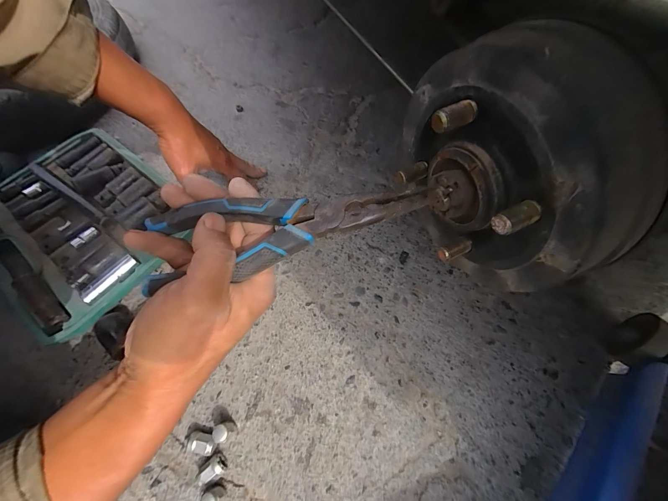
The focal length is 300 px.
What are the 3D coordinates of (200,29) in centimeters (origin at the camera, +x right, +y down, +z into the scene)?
(-33.7, -55.8, 76.7)

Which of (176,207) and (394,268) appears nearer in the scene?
(176,207)

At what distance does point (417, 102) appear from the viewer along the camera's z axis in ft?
0.744

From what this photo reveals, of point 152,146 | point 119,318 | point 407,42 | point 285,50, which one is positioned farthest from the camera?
point 285,50

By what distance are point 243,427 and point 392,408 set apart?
18.0 centimetres

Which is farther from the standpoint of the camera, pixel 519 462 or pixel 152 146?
pixel 152 146

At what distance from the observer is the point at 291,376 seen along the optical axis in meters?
0.386

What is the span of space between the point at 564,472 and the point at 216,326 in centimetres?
40.7

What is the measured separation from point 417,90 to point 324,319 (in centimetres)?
29.7

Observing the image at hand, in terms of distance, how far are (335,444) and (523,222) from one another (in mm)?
319

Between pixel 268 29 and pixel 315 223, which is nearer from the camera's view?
pixel 315 223

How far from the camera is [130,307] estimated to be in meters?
0.433

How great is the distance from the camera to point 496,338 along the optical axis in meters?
0.396

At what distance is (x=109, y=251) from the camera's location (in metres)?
0.428

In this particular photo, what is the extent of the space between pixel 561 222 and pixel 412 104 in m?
0.135

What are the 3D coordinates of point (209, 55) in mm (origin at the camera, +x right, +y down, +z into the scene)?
(-288, -452, 702)

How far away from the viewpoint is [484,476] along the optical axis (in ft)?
1.090

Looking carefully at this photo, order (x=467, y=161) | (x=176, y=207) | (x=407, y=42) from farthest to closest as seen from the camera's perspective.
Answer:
(x=407, y=42) > (x=176, y=207) > (x=467, y=161)

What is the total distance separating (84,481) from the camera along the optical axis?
168mm

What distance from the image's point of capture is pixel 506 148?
17.4 cm

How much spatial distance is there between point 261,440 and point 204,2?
1065 millimetres

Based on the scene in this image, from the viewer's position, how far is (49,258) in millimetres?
439

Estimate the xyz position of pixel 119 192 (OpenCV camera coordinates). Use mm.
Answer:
(-337, -90, 476)
